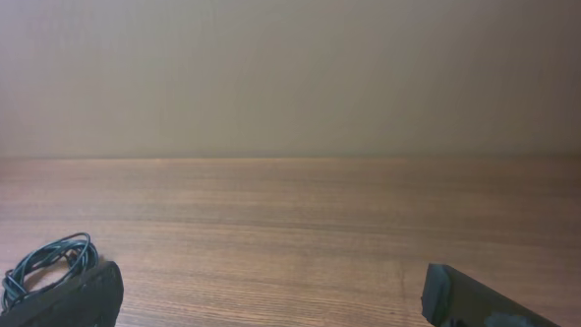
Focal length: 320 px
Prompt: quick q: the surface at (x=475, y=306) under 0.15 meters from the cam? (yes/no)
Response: Yes

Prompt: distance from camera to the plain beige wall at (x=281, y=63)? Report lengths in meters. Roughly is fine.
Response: 0.57 meters

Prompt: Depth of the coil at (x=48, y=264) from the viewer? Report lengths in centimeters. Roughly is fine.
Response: 38 centimeters

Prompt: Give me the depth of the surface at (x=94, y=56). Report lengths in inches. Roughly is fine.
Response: 24 inches

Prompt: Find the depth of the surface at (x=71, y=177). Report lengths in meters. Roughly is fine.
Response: 0.63 meters

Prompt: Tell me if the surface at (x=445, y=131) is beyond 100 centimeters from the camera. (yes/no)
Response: No

